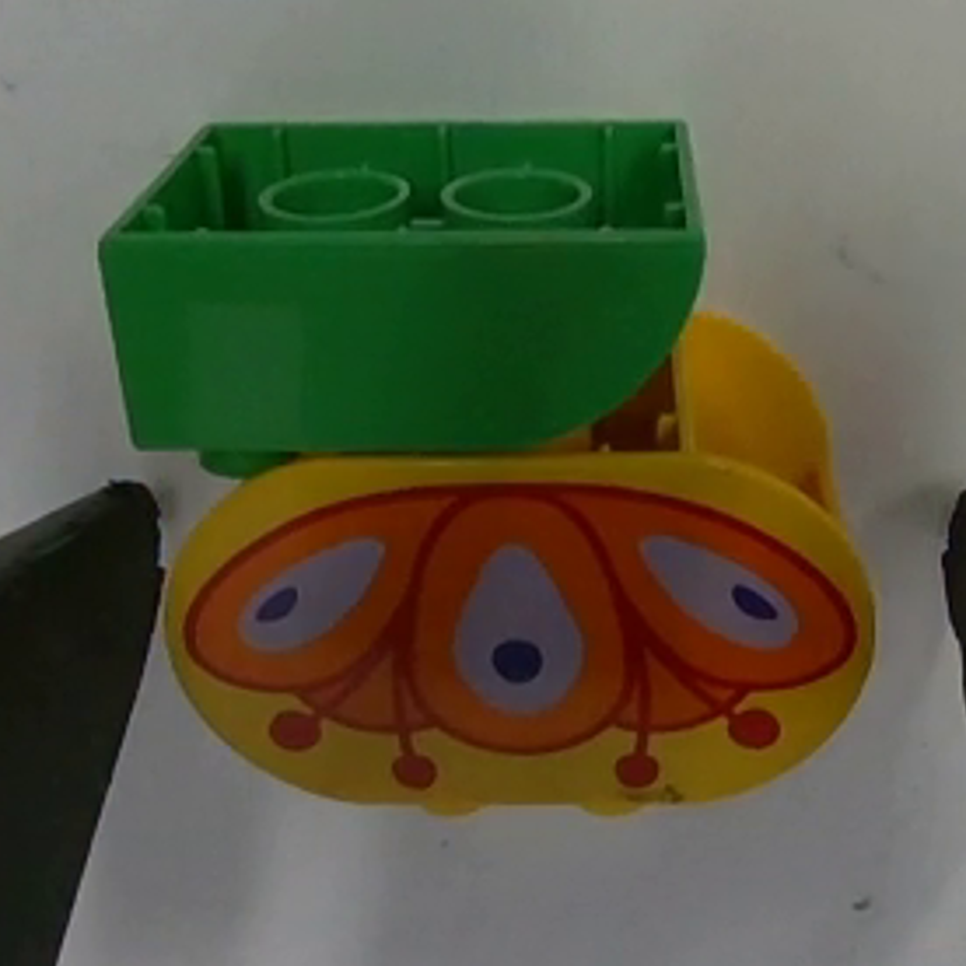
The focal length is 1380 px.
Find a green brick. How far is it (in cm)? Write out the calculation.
Location: (397, 302)
Endpoints: (107, 302), (698, 296)
Size in pixels = sqrt((698 - 107)^2 + (302 - 296)^2) = 591 px
True size ≈ 4.6 cm
Distance = focal length * true size / size in pixels = 1380 * 4.6 / 591 = 10.7 cm
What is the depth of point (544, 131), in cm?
13.0
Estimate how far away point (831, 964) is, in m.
0.181
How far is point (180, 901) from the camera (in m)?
0.179
